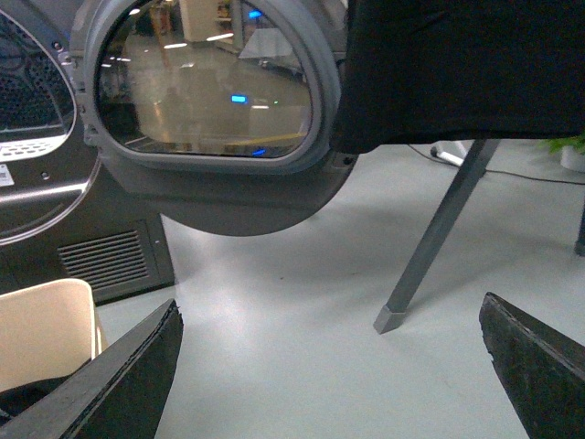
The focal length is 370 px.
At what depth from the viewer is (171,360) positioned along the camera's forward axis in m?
0.092

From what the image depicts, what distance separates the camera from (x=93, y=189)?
74.7cm

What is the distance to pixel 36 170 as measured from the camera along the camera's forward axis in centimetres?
71.8

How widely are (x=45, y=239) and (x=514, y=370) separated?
881 mm

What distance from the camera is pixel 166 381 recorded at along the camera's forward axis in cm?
9.0

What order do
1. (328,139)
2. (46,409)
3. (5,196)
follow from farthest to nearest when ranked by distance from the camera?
(5,196)
(328,139)
(46,409)

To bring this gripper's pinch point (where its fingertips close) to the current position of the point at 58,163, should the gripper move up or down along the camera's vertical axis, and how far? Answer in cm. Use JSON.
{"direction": "up", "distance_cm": 14.4}

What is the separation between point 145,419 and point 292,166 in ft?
1.638

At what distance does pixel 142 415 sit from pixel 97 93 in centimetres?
60.3

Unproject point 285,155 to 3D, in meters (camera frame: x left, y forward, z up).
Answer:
(0.011, 0.551, 0.103)

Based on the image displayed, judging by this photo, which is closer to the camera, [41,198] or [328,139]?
[328,139]

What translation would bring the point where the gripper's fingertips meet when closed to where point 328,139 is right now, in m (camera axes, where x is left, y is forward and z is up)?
(-0.043, 0.422, 0.144)

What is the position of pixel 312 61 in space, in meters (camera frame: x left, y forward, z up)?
(-0.026, 0.479, 0.214)

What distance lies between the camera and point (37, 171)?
719mm

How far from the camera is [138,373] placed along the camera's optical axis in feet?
0.249

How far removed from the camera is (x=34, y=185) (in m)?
0.726

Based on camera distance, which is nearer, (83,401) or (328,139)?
(83,401)

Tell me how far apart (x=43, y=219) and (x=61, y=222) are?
35 mm

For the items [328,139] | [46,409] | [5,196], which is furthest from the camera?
[5,196]

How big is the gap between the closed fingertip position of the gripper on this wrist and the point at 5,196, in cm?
83.9

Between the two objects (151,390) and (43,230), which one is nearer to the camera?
(151,390)

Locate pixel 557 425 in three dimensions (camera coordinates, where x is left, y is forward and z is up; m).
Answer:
(-0.054, 0.074, -0.042)

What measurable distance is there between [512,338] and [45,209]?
2.846ft

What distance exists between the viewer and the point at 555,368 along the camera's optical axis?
0.073 m

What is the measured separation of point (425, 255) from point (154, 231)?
60.3 cm

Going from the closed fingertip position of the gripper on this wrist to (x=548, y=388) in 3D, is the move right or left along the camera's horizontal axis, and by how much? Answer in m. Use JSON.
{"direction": "right", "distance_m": 0.046}

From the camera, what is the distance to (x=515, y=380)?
0.280 ft
